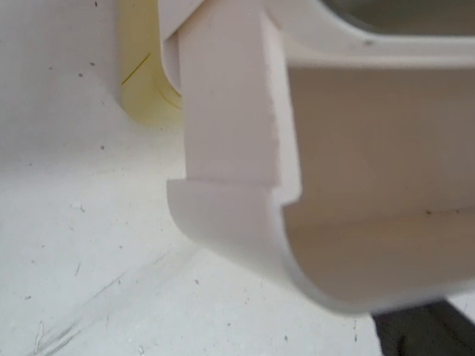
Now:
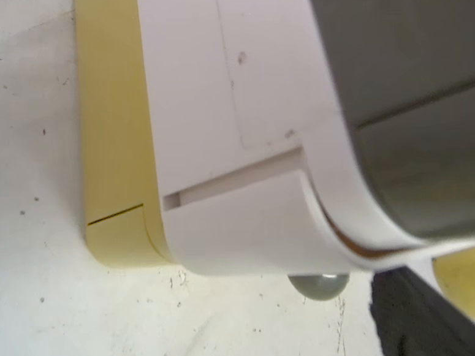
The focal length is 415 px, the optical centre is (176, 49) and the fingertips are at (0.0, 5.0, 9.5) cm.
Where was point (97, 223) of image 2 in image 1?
[126, 82]
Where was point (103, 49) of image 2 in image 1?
out of view
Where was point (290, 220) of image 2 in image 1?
[248, 38]
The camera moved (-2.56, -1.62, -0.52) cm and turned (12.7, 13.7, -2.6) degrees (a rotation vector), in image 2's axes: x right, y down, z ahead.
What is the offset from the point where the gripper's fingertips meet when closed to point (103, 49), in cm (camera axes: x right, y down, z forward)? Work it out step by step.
Match in image 1: out of view, so can't triangulate
Estimated depth ≈ 17.4 cm
Right of the camera = (x - centre x) × depth / focal length = (103 - 176) × 17.4 / 415 = -3.1 cm
Down from the camera = (y - centre y) × depth / focal length = (49 - 49) × 17.4 / 415 = 0.0 cm
Offset = (right, down, depth) - fingertips = (-3.1, 0.0, 17.4) - (0.0, 5.0, 9.5) = (-3.1, -5.0, 7.9) cm
If I closed now, would that point be between the fingertips? no
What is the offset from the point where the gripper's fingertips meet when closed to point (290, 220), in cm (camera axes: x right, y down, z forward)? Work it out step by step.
Match in image 1: (248, 38)
Lens distortion: small
Without the rotation = (248, 38) rotated by (-12.7, -13.7, 2.6) degrees = (146, 132)
Shift in x = 146 - 290 = -144 px
Pixels from centre = 146 - 176 = -30 px
Depth = (focal length × move right - pixels from centre × move ahead) / shift = (415 × (-2.56) - (-30) × (-0.52)) / (-144) = (-1062.4 - 15.6) / (-144) = -1078 / (-144) = 7.5 cm
Right of the camera ≈ 2.1 cm
Down from the camera ≈ 2.9 cm
Offset = (right, down, depth) - fingertips = (2.1, 2.9, 7.5) - (0.0, 5.0, 9.5) = (2.1, -2.1, -2.0) cm
If I closed now, would that point be between the fingertips? no
